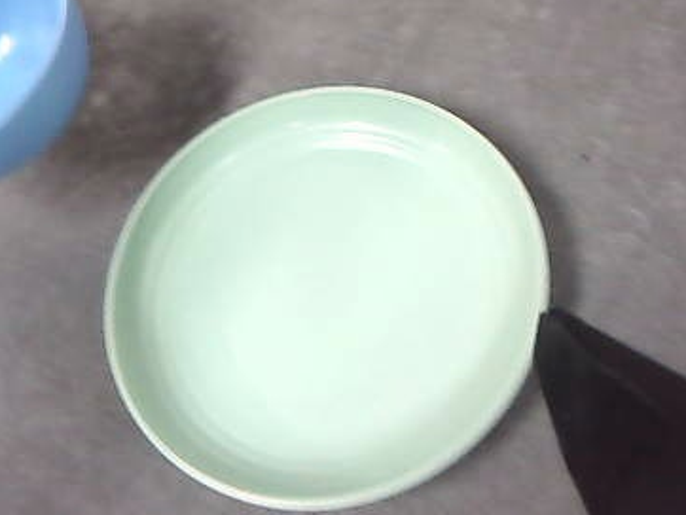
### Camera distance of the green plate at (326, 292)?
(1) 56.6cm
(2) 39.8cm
(2) 39.8cm

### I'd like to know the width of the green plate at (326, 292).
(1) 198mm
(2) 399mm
(1) 198mm

